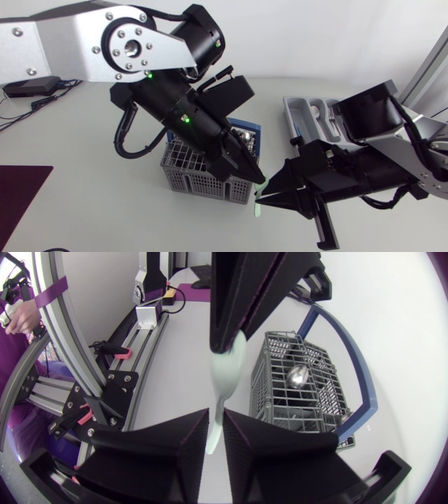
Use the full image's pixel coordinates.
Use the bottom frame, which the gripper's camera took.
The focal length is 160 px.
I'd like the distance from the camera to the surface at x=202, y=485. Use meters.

About 0.204 meters.

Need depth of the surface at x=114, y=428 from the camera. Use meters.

About 0.205 meters.

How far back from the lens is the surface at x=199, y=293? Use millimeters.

About 675 millimeters.

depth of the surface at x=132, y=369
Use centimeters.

About 30.0 centimeters.

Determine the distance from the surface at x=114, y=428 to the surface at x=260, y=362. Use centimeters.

About 27.7 centimeters.

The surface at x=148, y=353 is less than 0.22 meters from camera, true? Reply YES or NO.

NO.

